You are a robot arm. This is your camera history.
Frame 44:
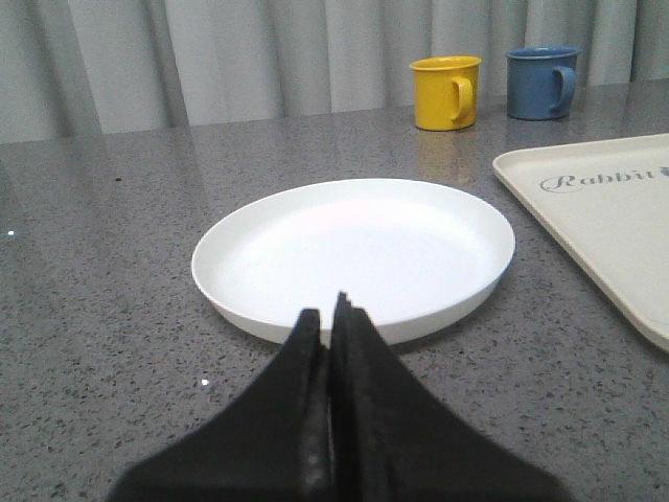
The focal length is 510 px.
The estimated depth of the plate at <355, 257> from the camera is 317mm.
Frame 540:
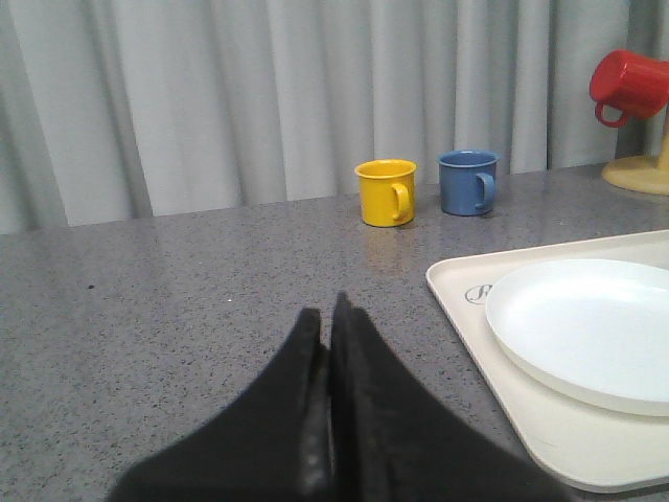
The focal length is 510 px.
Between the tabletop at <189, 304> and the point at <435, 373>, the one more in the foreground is the point at <435, 373>.
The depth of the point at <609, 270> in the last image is 454mm.
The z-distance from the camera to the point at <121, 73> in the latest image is 691mm.
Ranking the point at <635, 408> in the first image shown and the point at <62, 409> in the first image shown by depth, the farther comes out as the point at <62, 409> in the first image shown.
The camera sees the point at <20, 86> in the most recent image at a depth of 686mm.
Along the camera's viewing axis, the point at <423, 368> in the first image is 223mm out.
